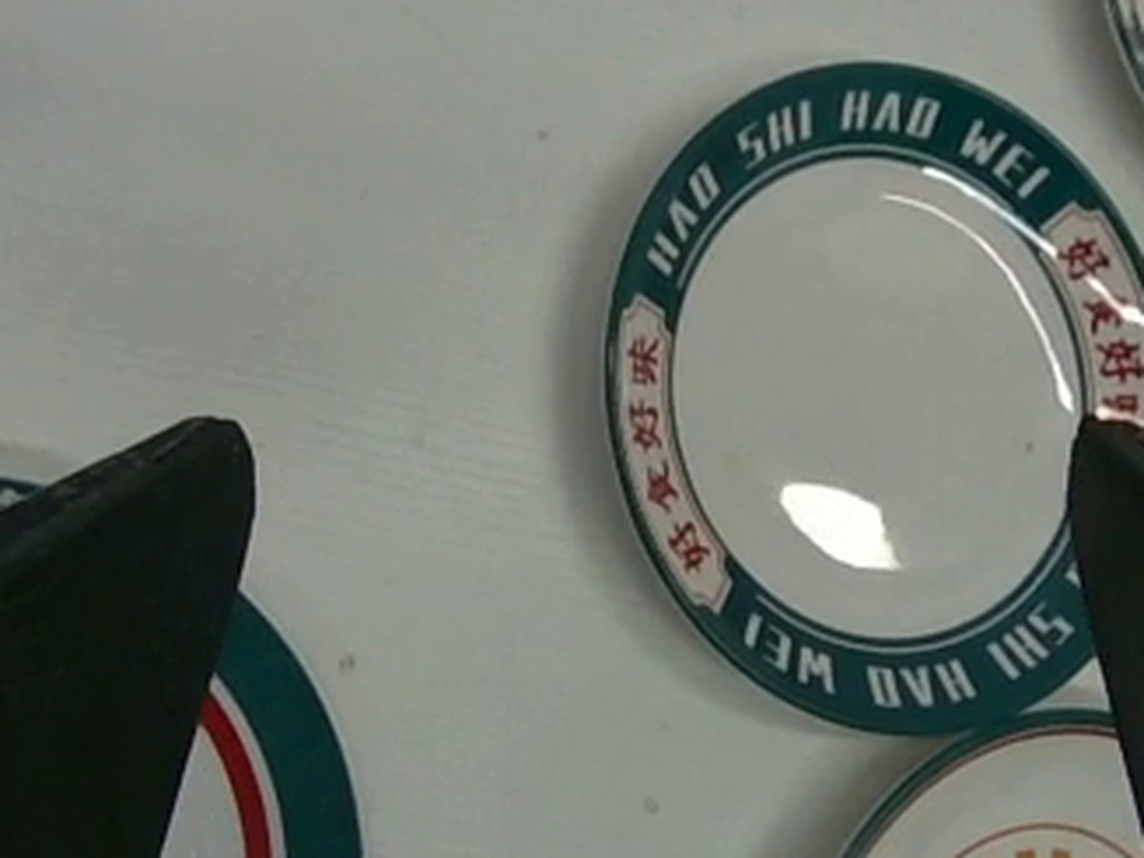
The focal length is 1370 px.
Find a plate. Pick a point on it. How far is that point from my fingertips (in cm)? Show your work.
Where the fingertips would meet: at (655, 448), depth ≈ 14.9 cm
Plate: at (883, 295), depth ≈ 42.2 cm
Forward = object depth − fingertip depth = 42.2 − 14.9 = 27.3 cm
Right of the fingertips ≈ 6.0 cm
Down from the fingertips ≈ -1.7 cm
Straight-line distance = √(forward² + right² + down²) = √(27.3² + 6.0² + (-1.7)²) = 28.0 cm
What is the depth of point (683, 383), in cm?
38.8
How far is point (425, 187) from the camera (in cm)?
37.2
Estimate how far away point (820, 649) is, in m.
0.385
